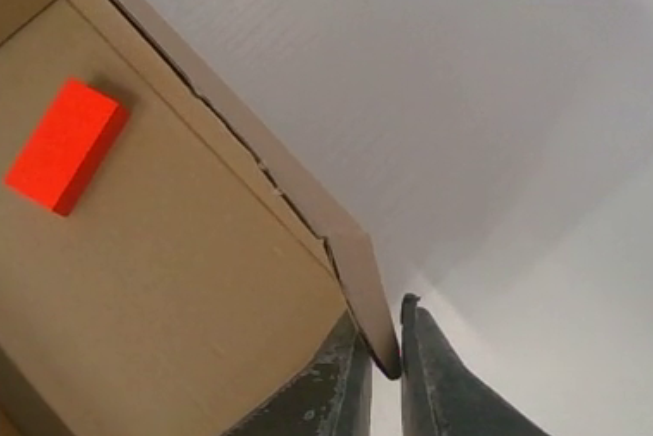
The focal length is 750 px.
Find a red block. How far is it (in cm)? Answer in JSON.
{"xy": [66, 149], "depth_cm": 29.0}
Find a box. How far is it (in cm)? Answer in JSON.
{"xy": [100, 330], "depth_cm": 29.2}
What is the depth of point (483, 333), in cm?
28.8
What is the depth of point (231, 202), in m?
0.30
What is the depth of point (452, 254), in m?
0.29
